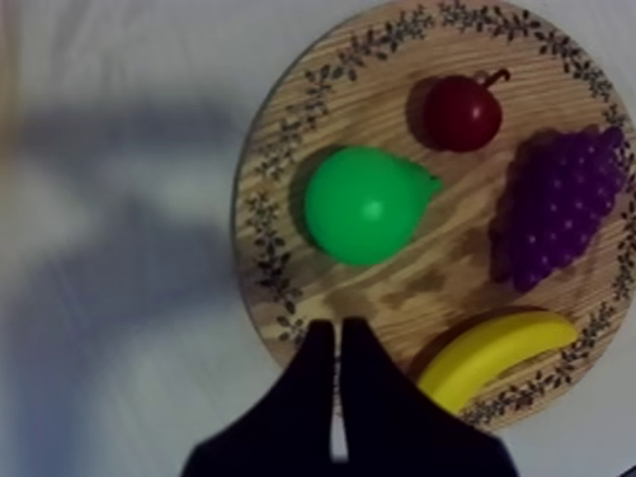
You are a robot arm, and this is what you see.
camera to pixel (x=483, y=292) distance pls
Approx. 13.6 inches
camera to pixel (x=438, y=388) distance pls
Approx. 12.1 inches
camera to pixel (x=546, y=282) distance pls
Approx. 13.8 inches
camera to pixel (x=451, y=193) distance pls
Approx. 13.1 inches
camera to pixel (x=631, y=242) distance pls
Approx. 13.7 inches
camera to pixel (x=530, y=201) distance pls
Approx. 12.1 inches
